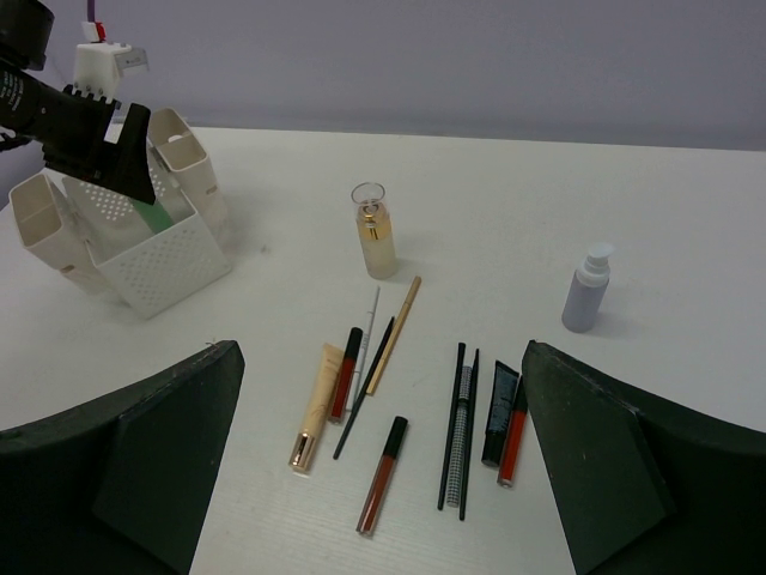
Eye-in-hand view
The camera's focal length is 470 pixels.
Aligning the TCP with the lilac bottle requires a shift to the right.
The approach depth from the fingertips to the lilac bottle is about 20.1 cm.
